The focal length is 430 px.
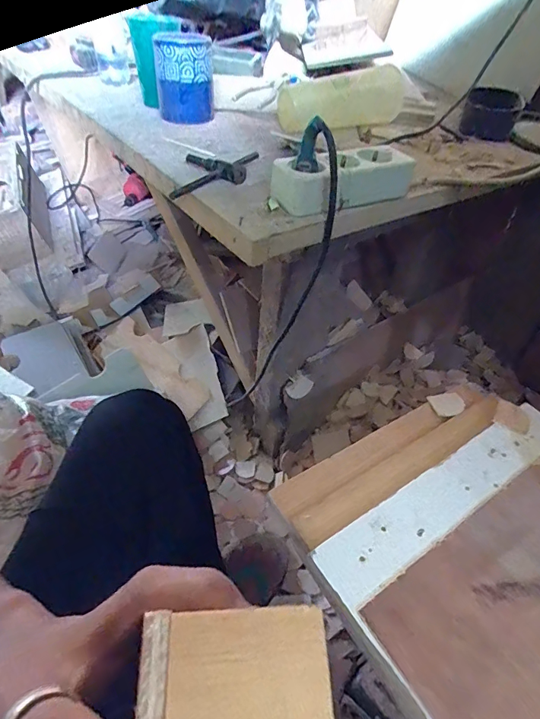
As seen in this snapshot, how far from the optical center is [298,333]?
723mm

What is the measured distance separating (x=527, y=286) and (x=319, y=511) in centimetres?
83.4

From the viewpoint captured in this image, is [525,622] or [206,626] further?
[525,622]

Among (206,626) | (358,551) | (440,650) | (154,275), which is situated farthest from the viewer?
(154,275)

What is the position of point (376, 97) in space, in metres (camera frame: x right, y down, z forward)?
(0.172, -0.426, 0.694)

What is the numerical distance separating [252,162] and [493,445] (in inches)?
17.19

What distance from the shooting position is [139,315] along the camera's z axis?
114.1 centimetres

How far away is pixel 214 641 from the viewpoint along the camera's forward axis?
10.4 centimetres

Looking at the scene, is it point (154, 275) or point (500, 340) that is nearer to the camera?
point (500, 340)

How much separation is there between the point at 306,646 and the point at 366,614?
10.86 inches

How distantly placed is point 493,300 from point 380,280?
28.2 cm

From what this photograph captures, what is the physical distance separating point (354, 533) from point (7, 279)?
1.226m

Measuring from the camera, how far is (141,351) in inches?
42.01

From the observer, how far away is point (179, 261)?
130.8cm

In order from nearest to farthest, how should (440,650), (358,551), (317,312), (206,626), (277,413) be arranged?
(206,626), (440,650), (358,551), (317,312), (277,413)

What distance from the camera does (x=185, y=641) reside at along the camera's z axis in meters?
0.102

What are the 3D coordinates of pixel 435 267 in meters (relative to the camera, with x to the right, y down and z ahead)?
(0.348, -0.193, 0.899)

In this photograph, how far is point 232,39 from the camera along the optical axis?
0.896 m

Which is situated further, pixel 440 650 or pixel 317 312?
pixel 317 312

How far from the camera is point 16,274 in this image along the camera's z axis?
1264mm

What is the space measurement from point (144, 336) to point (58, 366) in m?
0.212

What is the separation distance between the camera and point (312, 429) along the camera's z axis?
0.843m

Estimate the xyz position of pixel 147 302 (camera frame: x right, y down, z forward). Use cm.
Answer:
(-34.8, -16.0, 121.0)
